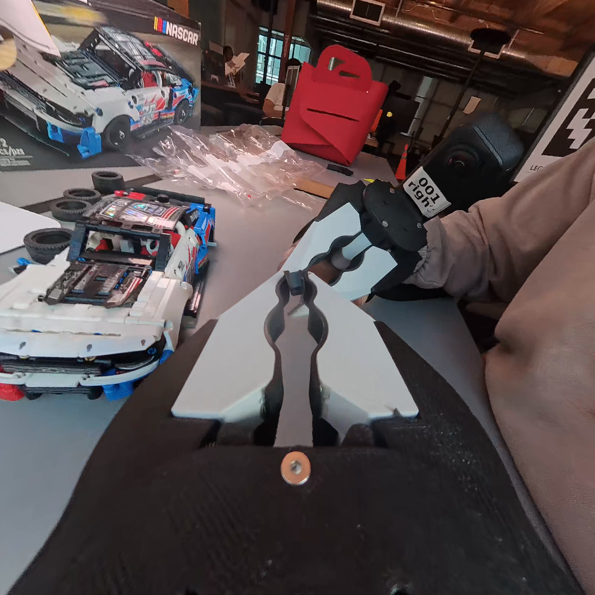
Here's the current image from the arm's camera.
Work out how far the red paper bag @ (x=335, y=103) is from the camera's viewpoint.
84.9 centimetres

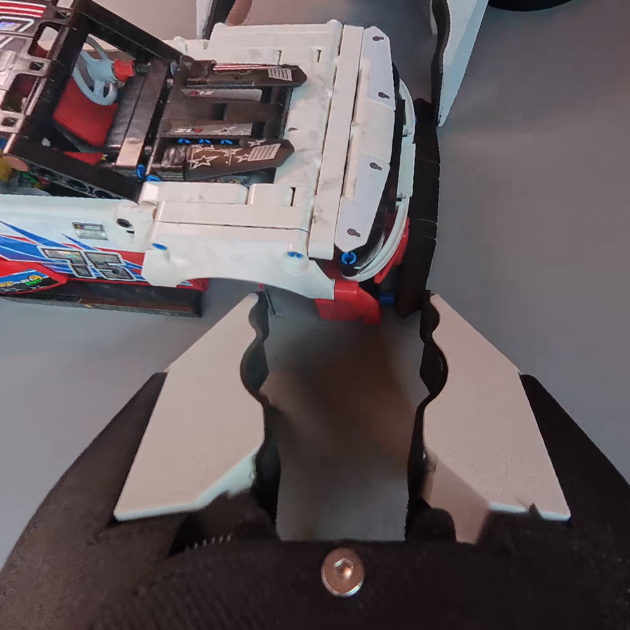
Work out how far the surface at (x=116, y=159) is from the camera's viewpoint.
13.4 centimetres

